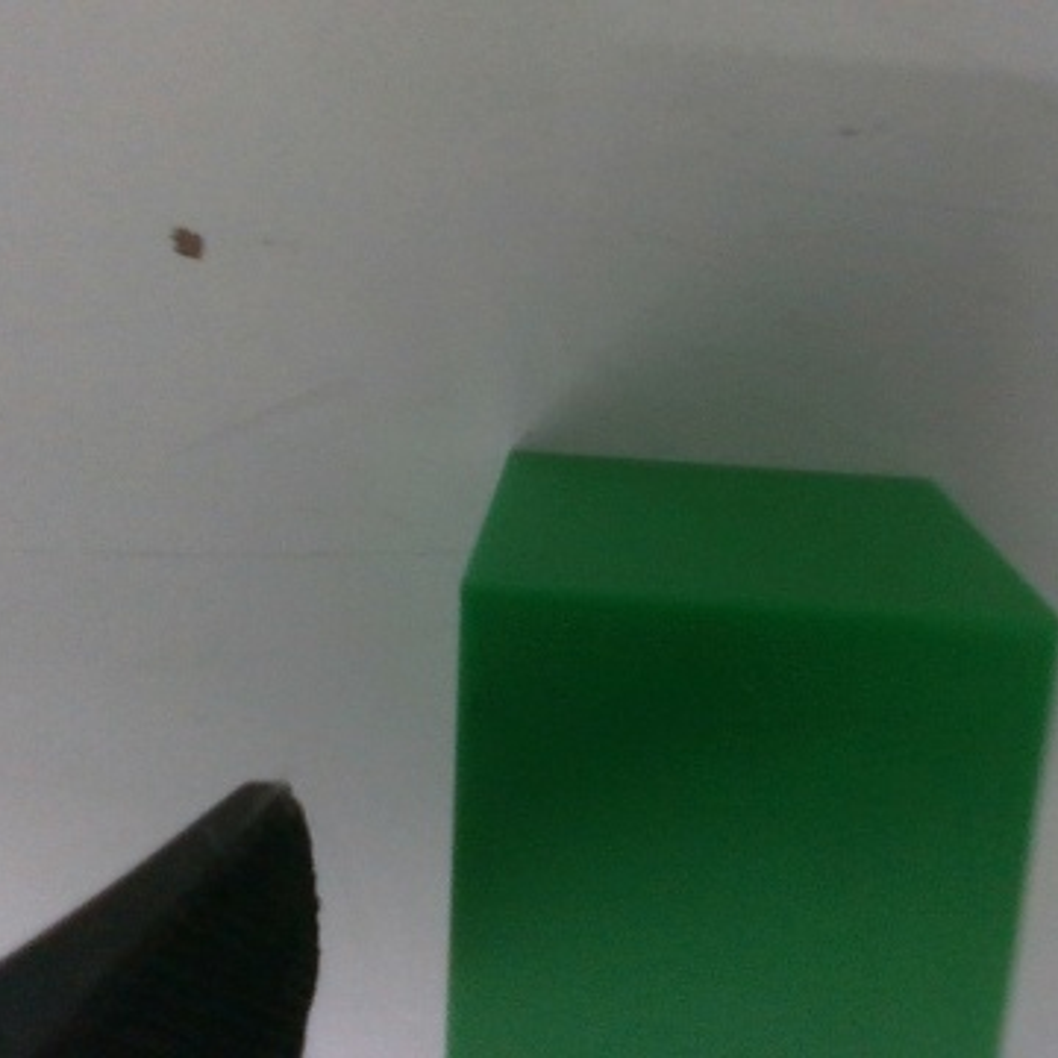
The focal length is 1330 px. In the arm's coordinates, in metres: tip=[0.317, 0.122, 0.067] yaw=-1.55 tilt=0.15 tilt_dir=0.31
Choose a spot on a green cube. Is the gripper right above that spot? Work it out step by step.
Green cube: pixel (750, 750)
Where the gripper would land: (721, 867)
Error right in the image ≈ 0.002 m
Error up in the image ≈ 0.012 m
Image right, in the arm's axes = (cos(yaw), sin(yaw)) = (cos(-1.55), sin(-1.55)) = (0.021, -1.000)
Image up, in the arm's axes = (-sin(yaw), cos(yaw)) = (1.000, 0.021)
Move = error right × image right + error up × image up = 0.002 × (0.021, -1.000) + 0.012 × (1.000, 0.021) = (0.012, -0.002) m
Goal = tip + move = (0.317, 0.122) + (0.012, -0.002) = (0.329, 0.120) m
Distance to move = √(0.012² + (-0.002)²) = 0.012 m
Lined up (within 0.02 m)? 0.012 < 0.02, so yes
